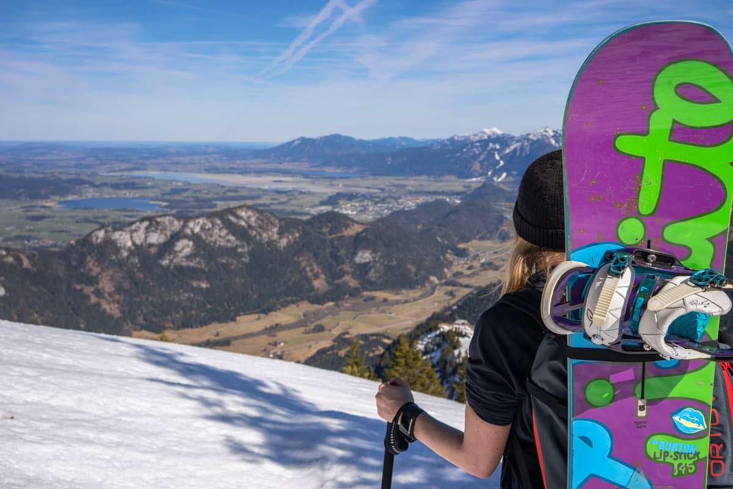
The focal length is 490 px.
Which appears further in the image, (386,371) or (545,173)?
(386,371)

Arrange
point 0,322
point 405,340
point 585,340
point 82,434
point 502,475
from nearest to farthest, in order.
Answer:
1. point 585,340
2. point 502,475
3. point 82,434
4. point 0,322
5. point 405,340

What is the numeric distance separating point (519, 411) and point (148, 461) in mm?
3825

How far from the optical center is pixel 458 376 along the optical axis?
129 ft

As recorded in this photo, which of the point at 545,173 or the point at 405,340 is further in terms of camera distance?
the point at 405,340

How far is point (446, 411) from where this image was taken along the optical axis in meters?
8.69

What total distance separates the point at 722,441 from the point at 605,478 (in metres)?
0.44

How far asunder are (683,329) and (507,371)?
22.4 inches

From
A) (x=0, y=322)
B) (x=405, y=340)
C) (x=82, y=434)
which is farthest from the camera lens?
(x=405, y=340)

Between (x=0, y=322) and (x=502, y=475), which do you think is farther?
(x=0, y=322)

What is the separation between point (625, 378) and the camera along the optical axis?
1.78 m

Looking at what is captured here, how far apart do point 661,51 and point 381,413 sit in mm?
2070

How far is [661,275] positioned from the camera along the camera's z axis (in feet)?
4.70

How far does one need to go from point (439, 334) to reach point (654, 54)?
74.1m

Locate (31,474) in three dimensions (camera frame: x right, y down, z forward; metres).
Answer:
(-2.56, 1.75, 3.77)

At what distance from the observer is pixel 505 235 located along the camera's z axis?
8.47ft

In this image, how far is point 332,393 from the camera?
28.1 ft

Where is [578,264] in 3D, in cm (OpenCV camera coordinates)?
(70, 7, 161)

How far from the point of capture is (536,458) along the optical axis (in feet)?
6.09

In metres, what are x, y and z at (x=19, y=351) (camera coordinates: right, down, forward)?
(-5.11, 1.57, 7.27)

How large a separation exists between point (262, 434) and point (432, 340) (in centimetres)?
6870

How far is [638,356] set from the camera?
1628 millimetres

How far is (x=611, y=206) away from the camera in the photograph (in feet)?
6.69
